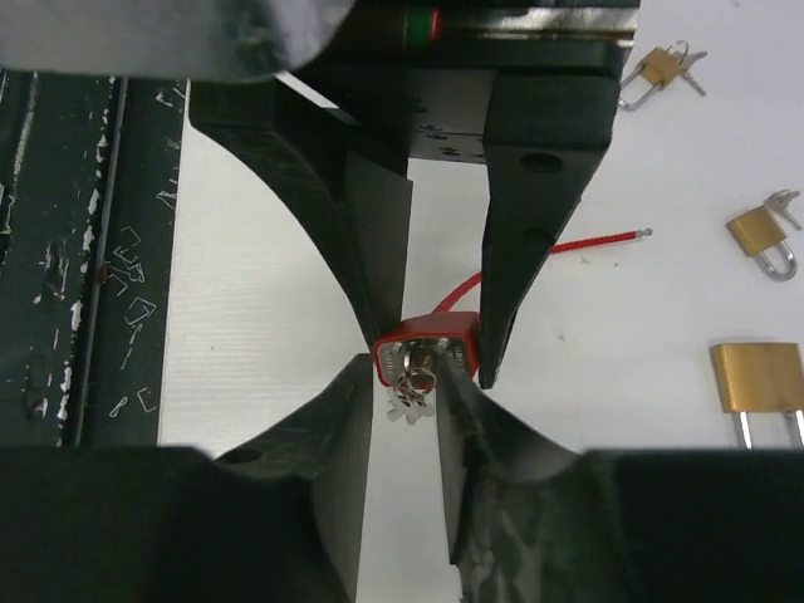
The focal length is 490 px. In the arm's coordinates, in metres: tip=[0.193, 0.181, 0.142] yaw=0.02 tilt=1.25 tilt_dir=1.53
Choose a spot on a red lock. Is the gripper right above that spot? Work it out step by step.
Red lock: at (408, 348)
Where the gripper would land: (395, 379)
Offset right in the image ≈ 0.003 m
Offset up in the image ≈ 0.010 m
Image right, in the arm's axes = (cos(yaw), sin(yaw)) = (cos(0.02), sin(0.02)) = (1.000, 0.020)
Image up, in the arm's axes = (-sin(yaw), cos(yaw)) = (-0.020, 1.000)
Move = offset right × image right + offset up × image up = 0.003 × (1.000, 0.020) + 0.010 × (-0.020, 1.000) = (0.003, 0.010) m
Target = tip + move = (0.193, 0.181) + (0.003, 0.010) = (0.196, 0.191) m
Length of the move = √(0.003² + 0.010²) = 0.010 m
Lined up (within 0.02 m)? 0.010 < 0.02, so yes
